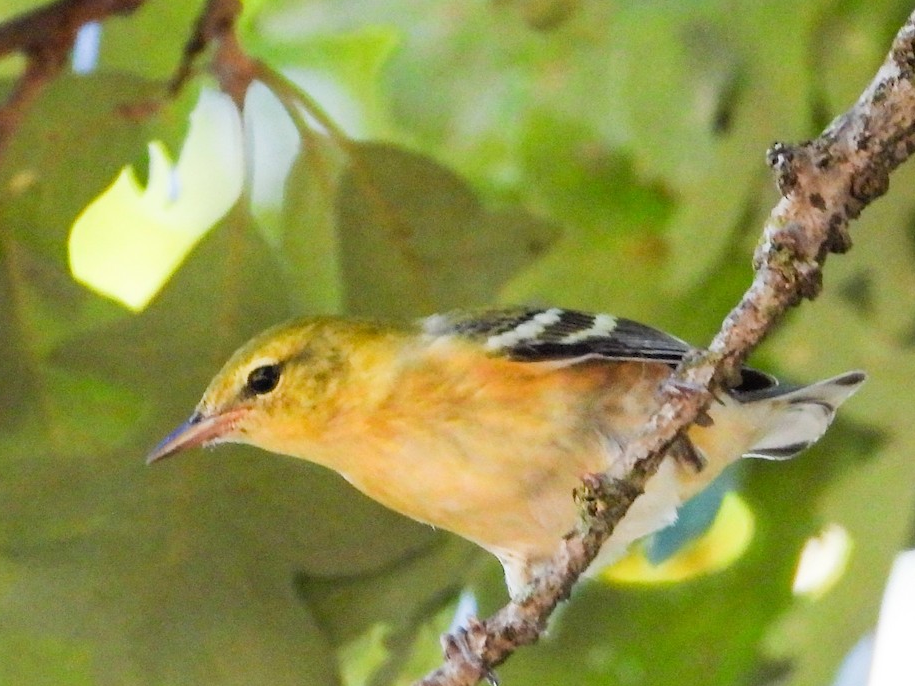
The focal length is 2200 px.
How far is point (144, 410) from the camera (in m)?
0.40
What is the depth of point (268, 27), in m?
0.44
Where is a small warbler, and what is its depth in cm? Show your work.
Location: (493, 418)
Endpoints: (200, 403), (819, 437)
Apparent size = √((819 - 200)² + (437 - 403)²) = 620 px
True size ≈ 10.4 cm
Depth = focal length · true size / apparent size = 2200 · 10.4 / 620 = 36.9 cm
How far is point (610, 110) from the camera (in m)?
0.42
